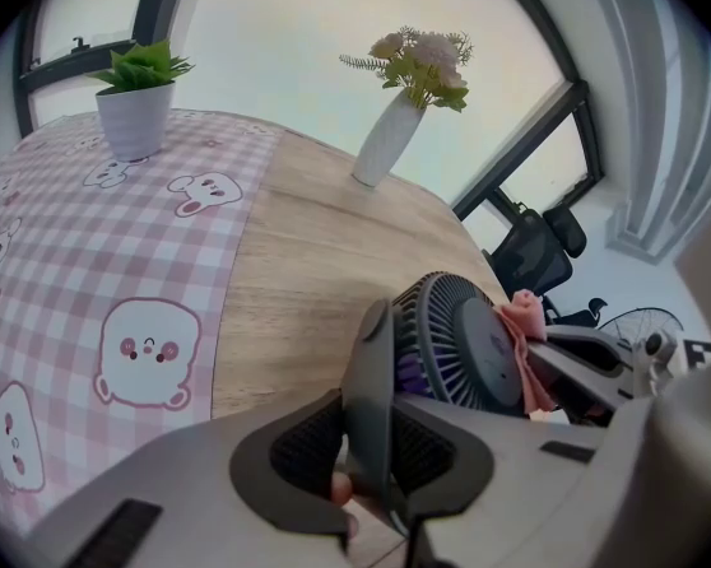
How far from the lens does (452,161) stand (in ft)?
2.880

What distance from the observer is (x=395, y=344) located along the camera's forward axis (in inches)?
4.48

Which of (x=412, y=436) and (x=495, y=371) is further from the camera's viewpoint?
(x=495, y=371)

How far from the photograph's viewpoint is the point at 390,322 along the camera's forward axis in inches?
4.57

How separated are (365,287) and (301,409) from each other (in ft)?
0.483

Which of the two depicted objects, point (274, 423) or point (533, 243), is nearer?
point (274, 423)

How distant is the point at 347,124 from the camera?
71.7cm

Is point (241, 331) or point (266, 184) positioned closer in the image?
point (241, 331)

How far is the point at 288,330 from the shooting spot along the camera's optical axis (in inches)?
5.65

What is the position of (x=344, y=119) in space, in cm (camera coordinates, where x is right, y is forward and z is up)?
(-4.7, 69.6, 71.4)

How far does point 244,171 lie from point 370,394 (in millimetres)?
304

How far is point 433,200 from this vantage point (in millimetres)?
583

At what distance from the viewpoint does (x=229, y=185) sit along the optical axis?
0.660ft

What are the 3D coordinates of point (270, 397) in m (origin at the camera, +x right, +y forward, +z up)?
(-0.057, 0.110, -0.076)

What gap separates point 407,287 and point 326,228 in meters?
0.127

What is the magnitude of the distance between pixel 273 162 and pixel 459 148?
998 mm

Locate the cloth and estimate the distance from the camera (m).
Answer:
(524, 339), 0.120 m

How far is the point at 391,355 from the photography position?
0.341ft
